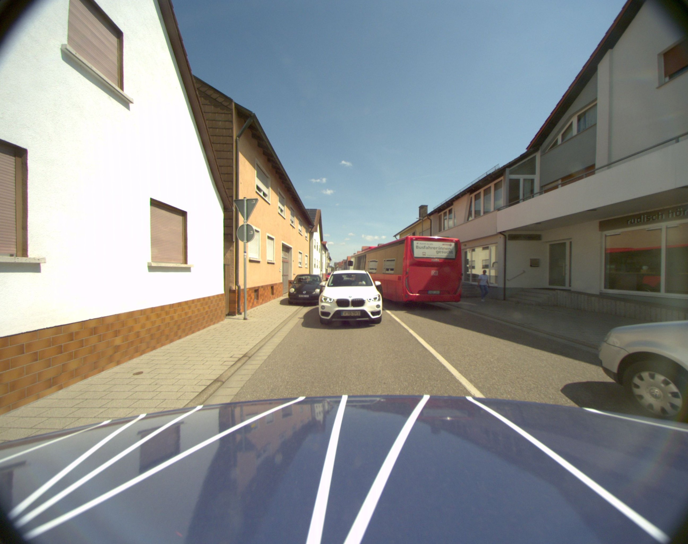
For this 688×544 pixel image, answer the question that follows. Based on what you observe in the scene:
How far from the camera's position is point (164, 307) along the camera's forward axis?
4880 millimetres

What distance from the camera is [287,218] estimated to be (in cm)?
1632

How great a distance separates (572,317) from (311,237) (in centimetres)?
2742

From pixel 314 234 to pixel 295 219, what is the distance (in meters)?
14.0

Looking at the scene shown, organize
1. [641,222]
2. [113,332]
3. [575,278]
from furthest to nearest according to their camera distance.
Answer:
[575,278], [641,222], [113,332]

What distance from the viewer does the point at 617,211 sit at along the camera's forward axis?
7495 mm

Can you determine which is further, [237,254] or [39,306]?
[237,254]

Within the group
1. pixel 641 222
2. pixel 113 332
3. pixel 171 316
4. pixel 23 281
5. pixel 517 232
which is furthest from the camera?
pixel 517 232

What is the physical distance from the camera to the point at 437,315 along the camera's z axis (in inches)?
374

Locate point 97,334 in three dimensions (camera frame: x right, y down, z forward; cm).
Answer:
(-358, 87, 349)

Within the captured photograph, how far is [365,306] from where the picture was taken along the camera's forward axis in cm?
659

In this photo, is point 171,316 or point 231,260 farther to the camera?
point 231,260

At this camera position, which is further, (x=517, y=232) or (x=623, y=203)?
(x=517, y=232)

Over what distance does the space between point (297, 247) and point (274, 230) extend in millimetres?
7175

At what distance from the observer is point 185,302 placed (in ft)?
18.0

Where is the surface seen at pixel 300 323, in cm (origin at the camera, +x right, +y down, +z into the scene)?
(-150, 161, 798)

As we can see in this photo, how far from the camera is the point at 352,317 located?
21.4 ft

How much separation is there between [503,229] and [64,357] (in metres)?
14.7

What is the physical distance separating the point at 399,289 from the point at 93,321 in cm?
855

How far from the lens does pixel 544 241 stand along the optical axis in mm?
12190

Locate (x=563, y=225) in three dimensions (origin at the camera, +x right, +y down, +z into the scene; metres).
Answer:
(8.91, -2.02, 9.89)

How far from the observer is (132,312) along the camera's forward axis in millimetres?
4097

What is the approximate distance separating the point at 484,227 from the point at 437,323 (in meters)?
8.49
